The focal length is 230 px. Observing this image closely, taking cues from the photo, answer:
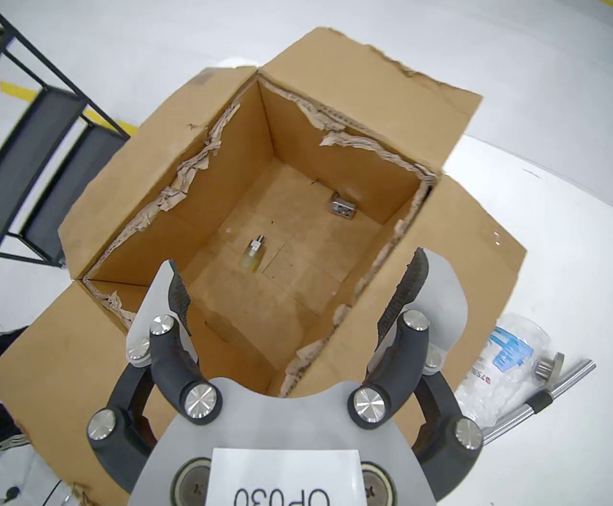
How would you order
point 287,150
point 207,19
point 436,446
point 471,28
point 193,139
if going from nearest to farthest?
point 436,446 → point 193,139 → point 287,150 → point 471,28 → point 207,19

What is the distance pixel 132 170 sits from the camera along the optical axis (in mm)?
266

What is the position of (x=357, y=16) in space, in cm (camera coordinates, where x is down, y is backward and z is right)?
(-136.0, -123.5, 41.9)

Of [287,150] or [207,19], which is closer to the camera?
[287,150]

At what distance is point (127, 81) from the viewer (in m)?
1.342

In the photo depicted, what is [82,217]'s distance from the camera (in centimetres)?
26.7

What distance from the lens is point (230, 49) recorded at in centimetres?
130.7

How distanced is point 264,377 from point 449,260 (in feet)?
0.921

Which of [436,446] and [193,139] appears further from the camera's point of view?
[193,139]

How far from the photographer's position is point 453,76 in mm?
1070

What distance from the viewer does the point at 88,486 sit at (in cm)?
17.0

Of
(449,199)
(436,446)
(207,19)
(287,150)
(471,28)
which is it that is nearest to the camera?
(436,446)

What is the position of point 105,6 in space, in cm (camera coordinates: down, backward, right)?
(-185.3, -156.8, -137.4)

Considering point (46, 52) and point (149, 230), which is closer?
point (149, 230)

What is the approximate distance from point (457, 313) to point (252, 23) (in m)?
1.902

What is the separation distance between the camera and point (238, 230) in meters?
0.389

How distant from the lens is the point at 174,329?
0.283ft

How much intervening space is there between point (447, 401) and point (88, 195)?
38.2 cm

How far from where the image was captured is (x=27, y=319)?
1.129 meters

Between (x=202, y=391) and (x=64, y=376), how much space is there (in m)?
0.230

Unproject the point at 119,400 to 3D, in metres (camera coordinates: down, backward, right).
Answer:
(0.047, -0.070, -0.052)

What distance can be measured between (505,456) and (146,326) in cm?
48.4

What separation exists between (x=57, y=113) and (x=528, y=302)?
5.163 ft
